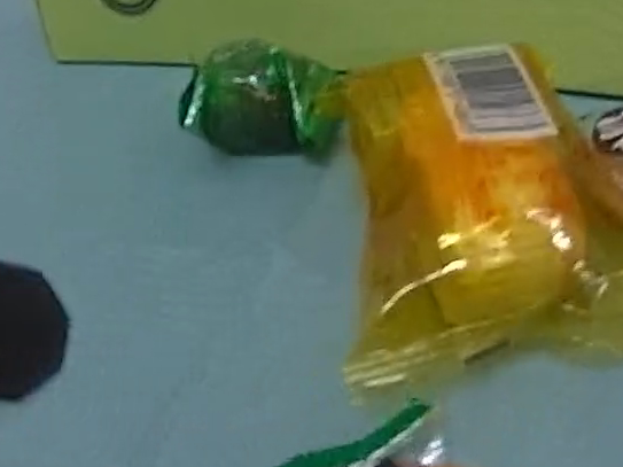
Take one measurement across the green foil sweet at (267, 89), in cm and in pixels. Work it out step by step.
Actual size ≈ 3.5 cm
Edge pixels: (248, 156), (280, 49)
Size in pixels = √((280 − 248)² + (156 − 49)²) = 112 px
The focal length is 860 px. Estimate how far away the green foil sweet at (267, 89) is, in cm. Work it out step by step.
Distance = focal length × actual size ÷ size in pixels = 860 × 3.5 ÷ 112 = 26.9 cm
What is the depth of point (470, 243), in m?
0.18
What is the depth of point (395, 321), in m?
0.18
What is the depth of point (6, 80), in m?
0.34
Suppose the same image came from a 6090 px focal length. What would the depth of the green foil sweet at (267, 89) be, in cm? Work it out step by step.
Distance = focal length × actual size ÷ size in pixels = 6090 × 3.5 ÷ 112 = 190.3 cm
